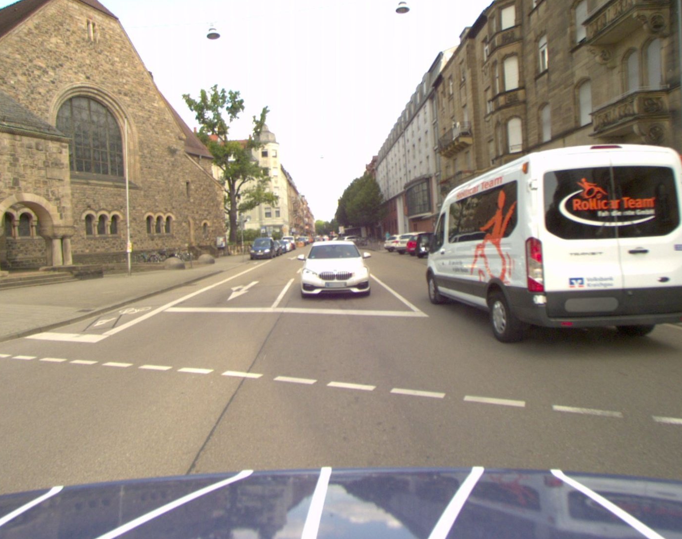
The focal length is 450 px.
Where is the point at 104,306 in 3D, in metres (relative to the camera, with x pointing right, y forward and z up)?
(-6.75, 12.59, -1.04)

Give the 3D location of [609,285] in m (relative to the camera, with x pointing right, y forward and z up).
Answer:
(2.57, 4.41, -0.14)

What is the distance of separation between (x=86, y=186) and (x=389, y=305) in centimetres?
2671

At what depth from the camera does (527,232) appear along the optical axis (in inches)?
200

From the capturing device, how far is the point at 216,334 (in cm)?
850

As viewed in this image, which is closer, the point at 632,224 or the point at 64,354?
the point at 632,224

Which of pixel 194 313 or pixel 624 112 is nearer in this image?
pixel 194 313

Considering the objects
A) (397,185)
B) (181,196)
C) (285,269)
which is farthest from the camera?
(397,185)

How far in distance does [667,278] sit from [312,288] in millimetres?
7563

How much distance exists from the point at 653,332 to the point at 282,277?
15763 millimetres

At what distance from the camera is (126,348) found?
7.88m

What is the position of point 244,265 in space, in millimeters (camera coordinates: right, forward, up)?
(-6702, 30503, 308)

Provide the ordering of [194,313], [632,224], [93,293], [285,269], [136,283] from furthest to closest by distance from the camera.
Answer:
[285,269], [136,283], [93,293], [194,313], [632,224]

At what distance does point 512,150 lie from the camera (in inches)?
1029

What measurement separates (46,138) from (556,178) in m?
22.2

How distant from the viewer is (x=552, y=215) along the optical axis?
183 inches

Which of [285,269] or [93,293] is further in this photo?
[285,269]

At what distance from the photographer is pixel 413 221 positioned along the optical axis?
6014cm

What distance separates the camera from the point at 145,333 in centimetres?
905

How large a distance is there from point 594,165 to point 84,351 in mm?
8233

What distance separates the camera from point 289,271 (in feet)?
73.6

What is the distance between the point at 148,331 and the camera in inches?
363

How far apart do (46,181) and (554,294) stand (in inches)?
867
